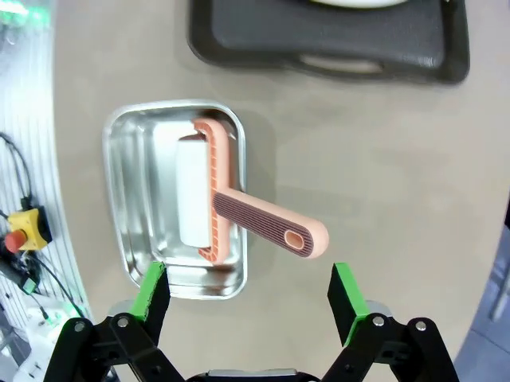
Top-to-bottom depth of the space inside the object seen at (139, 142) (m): 0.06 m
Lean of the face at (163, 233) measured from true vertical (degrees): 85°
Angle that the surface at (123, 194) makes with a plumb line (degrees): 1°
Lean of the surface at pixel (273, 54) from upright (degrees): 43°
